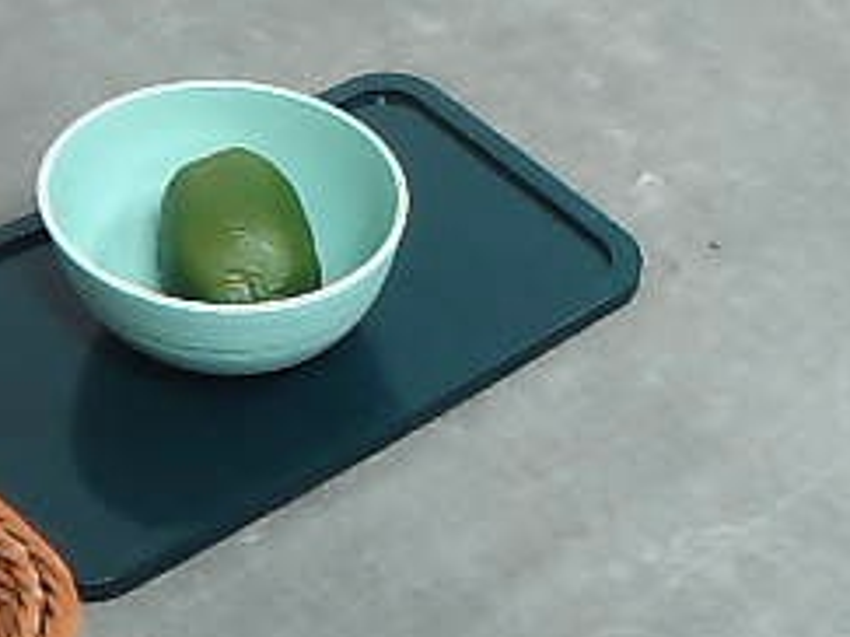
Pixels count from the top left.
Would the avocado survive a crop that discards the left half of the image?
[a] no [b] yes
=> a
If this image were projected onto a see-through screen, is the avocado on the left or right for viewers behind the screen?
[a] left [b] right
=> b
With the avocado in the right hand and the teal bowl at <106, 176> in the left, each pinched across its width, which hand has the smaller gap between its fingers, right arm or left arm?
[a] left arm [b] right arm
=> b
